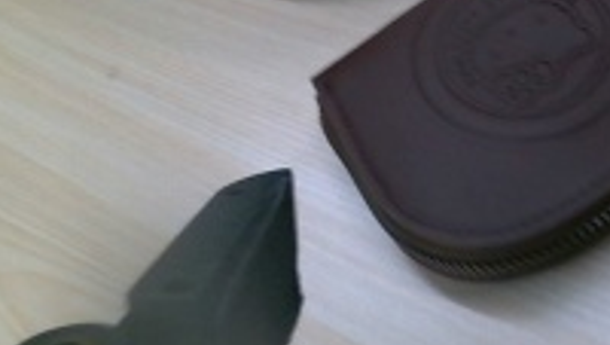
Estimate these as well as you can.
Would you say the spot at (581, 236) lies more than 14 inches from where the camera is? -> No.
Which is the more faraway one, the spot at (419, 87) or the spot at (535, 175)? -> That's the spot at (419, 87).
the depth at the spot at (544, 90)? -> It's about 6.3 inches away.
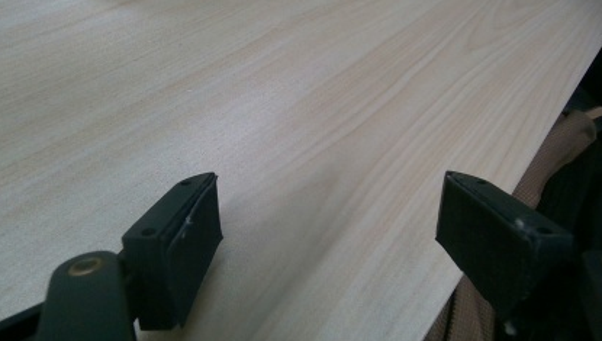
Would you say the spot at (480, 12) lies more than 4 inches from where the camera is? -> Yes.
Which is the more faraway one, the spot at (184, 286) or the spot at (493, 129)? -> That's the spot at (493, 129).
the depth at the spot at (489, 125)? -> It's about 7.2 inches away.
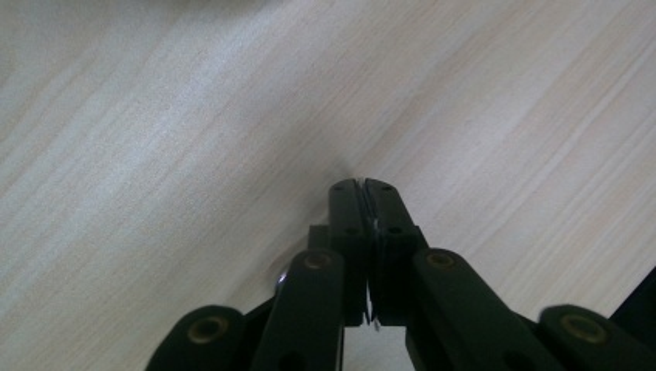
Would you say the spot at (161, 19) lies more than 8.7 inches from where the camera is? -> No.
Which is the more faraway one, the spot at (95, 36) or the spot at (492, 30)? -> That's the spot at (492, 30).
the depth at the spot at (361, 286)? -> It's about 3.2 inches away.
